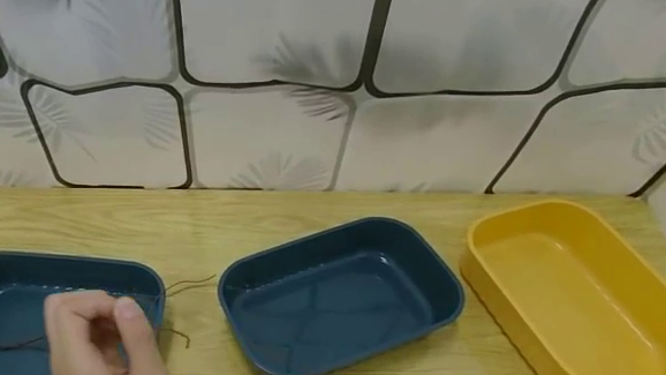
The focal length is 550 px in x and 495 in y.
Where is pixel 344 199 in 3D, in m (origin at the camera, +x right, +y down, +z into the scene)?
(0.014, 0.019, 0.773)

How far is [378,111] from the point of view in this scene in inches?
26.35

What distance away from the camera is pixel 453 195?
2.624 feet

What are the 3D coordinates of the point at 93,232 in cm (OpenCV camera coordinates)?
(-31.1, 6.2, 68.3)

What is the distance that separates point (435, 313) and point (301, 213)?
220 millimetres

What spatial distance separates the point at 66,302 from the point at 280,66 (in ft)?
1.249

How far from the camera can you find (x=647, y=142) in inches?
30.12

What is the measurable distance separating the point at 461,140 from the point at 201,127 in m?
0.309

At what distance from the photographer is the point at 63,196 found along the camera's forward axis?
724 mm

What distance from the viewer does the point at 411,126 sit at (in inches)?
27.42

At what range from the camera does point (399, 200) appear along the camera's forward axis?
77.9cm

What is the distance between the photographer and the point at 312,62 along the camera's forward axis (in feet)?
1.990

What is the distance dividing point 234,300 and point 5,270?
27.3cm

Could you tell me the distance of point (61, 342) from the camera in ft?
0.980

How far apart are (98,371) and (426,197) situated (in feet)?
1.865

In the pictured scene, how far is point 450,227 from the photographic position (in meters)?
0.737

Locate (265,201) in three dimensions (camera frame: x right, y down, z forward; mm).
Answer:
(-90, 19, 752)
